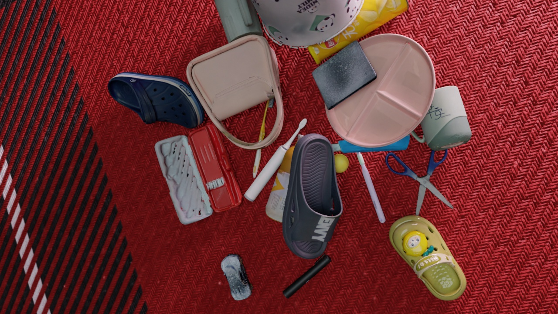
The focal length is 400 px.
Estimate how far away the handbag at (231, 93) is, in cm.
87.3
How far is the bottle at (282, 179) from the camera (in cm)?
85.8
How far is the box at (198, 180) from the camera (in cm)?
91.6
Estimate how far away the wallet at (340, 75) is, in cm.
82.5
